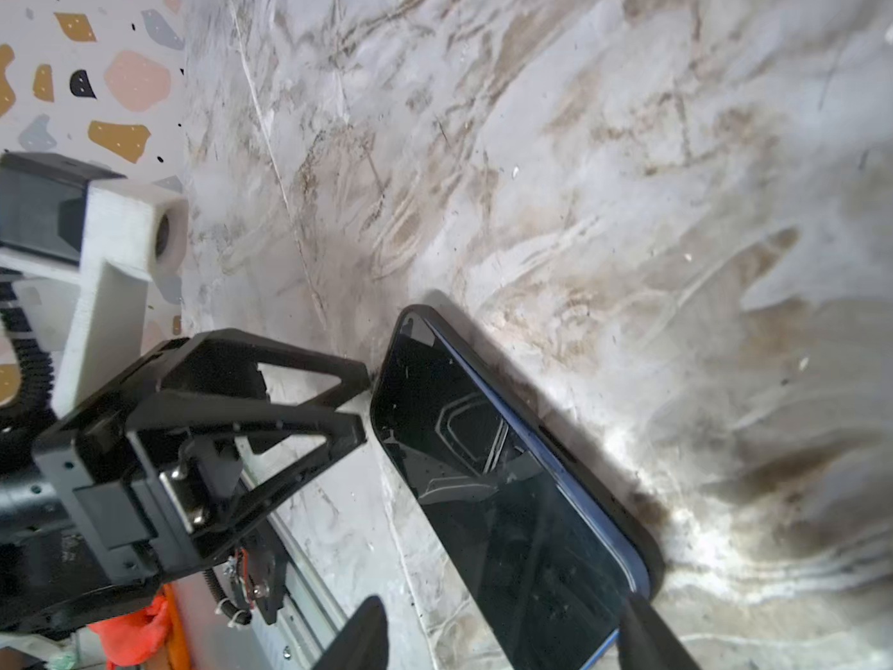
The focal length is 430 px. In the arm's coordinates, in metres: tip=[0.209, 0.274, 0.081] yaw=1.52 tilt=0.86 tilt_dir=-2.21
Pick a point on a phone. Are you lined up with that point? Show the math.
Phone: at (548, 549)
Going straight down, the gripper lands at: (615, 545)
Error right in the picture ≈ -0.025 m
Error up in the picture ≈ -0.008 m
Picture right, in the arm's axes = (cos(yaw), sin(yaw)) = (cos(1.52), sin(1.52)) = (0.051, 0.999)
Picture up, in the arm's axes = (-sin(yaw), cos(yaw)) = (-0.999, 0.051)
Move = error right · picture right + error up · picture up = -0.025 · (0.051, 0.999) + (-0.008) · (-0.999, 0.051) = (0.007, -0.025) m
Goal = tip + move = (0.209, 0.274) + (0.007, -0.025) = (0.216, 0.249) m
Distance to move = √(0.007² + (-0.025)²) = 0.026 m
Lined up (within 0.02 m)? 0.026 ≥ 0.02, so no
